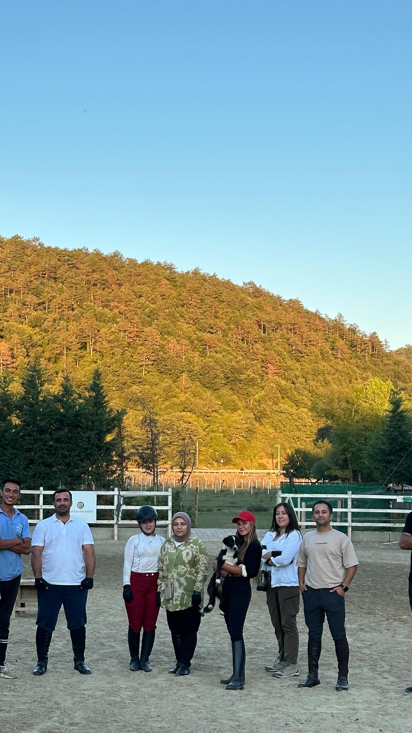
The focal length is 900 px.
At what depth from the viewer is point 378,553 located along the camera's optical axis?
75.0 ft

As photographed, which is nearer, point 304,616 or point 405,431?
point 304,616

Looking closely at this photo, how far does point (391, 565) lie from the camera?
65.4ft

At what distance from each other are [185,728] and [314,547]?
2.07m

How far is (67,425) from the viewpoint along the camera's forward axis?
133ft

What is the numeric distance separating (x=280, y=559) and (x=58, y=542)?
6.84 ft

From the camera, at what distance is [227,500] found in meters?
60.4

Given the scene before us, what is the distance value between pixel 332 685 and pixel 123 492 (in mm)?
17993

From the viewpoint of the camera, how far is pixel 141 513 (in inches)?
339

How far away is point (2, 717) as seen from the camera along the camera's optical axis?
670 centimetres

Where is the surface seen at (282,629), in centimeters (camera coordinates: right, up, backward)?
(74, -254, -868)

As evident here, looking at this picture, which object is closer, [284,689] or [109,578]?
[284,689]

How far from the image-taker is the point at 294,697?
7.57m

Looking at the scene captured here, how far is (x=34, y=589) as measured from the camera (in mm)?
10894

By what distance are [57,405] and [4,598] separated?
33.3 m

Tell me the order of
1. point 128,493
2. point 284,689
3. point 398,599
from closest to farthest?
point 284,689 → point 398,599 → point 128,493

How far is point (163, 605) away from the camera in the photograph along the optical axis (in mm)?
8370

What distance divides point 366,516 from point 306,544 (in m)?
26.3

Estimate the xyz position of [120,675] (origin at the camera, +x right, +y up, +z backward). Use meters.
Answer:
(-0.79, -2.86, -8.30)

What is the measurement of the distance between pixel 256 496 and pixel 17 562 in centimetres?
5927

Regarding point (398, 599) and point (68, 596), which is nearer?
point (68, 596)

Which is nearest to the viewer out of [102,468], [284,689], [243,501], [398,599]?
[284,689]

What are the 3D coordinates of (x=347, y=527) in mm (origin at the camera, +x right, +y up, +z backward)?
(4111, -4687, -26146)
